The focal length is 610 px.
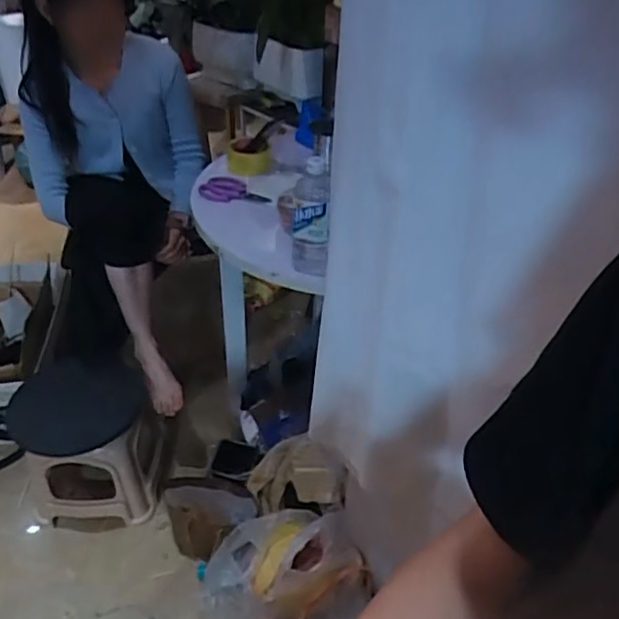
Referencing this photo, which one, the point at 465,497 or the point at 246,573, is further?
the point at 246,573

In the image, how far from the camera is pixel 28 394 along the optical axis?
1514 mm

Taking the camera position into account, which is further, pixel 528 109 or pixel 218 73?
pixel 218 73

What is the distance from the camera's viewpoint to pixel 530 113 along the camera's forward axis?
0.72m

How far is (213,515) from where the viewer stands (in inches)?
53.25

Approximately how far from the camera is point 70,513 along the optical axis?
56.17 inches

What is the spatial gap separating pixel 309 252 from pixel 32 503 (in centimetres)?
101.4

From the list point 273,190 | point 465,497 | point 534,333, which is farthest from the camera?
point 273,190

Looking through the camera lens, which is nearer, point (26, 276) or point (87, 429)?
point (87, 429)

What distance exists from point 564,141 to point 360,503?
2.336 feet

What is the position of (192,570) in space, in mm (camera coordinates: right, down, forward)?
(-261, 582, 1370)

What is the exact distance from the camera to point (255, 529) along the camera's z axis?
1140mm

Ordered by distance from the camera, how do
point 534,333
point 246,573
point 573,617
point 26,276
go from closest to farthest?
point 573,617, point 534,333, point 246,573, point 26,276

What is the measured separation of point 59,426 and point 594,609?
149.7cm

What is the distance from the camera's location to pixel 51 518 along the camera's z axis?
146.2cm

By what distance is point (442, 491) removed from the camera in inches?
36.74

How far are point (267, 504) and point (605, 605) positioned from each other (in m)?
1.16

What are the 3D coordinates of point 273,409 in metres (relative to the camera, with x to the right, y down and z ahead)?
(-0.084, 0.234, 1.434)

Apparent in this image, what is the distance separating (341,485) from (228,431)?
68.5 centimetres

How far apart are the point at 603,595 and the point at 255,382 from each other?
1339 millimetres

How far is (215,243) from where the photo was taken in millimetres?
1152

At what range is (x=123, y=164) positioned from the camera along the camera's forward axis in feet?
5.00

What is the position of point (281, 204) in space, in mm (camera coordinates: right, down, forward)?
(-53, -198, 1157)
